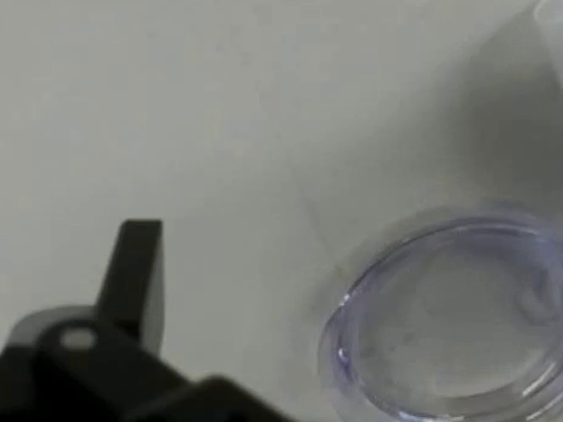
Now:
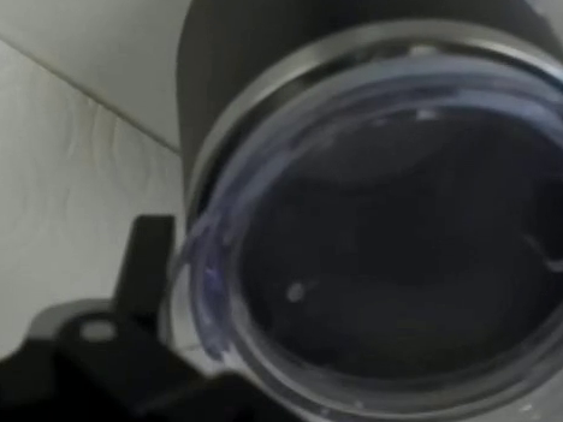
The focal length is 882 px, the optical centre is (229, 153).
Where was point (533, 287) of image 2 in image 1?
moved
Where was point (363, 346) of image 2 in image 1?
out of view
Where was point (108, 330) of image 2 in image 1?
on the gripper
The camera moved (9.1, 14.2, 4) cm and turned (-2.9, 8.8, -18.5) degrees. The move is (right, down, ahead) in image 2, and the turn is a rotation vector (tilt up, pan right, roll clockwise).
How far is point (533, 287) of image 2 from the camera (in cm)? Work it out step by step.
Match in image 1: it moved, so can't triangulate
Estimated depth ≈ 16.7 cm
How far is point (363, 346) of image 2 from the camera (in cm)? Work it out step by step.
Match in image 1: out of view, so can't triangulate
Estimated depth ≈ 17.3 cm
